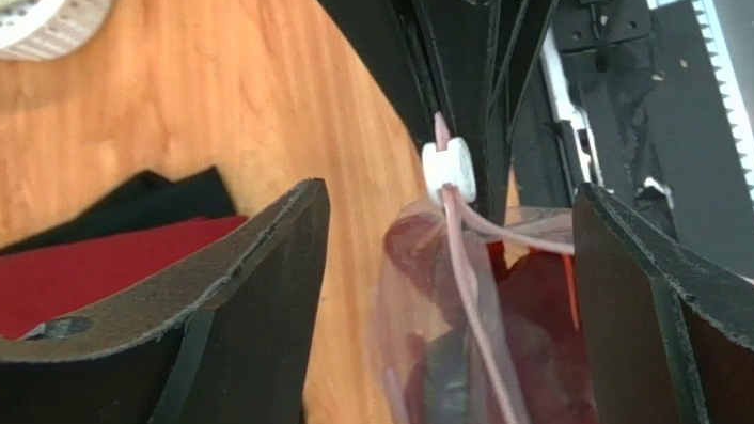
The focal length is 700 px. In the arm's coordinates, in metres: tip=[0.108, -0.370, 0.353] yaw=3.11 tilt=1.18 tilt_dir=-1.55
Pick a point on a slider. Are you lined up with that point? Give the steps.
Slider: pixel (450, 168)
Spot straight below the gripper: (516, 288)
Offset right in the picture ≈ -0.002 m
Offset up in the picture ≈ 0.011 m
Picture right, in the arm's axes = (cos(yaw), sin(yaw)) = (cos(3.11), sin(3.11)) = (-1.000, 0.032)
Picture up, in the arm's axes = (-sin(yaw), cos(yaw)) = (-0.032, -1.000)
Move = offset right * picture right + offset up * picture up = -0.002 * (-1.000, 0.032) + 0.011 * (-0.032, -1.000) = (0.002, -0.011) m
Target = tip + move = (0.108, -0.370) + (0.002, -0.011) = (0.110, -0.381) m
Distance to move = sqrt(0.002^2 + (-0.011)^2) = 0.011 m
Lined up (within 0.02 m)? 0.011 < 0.02, so yes
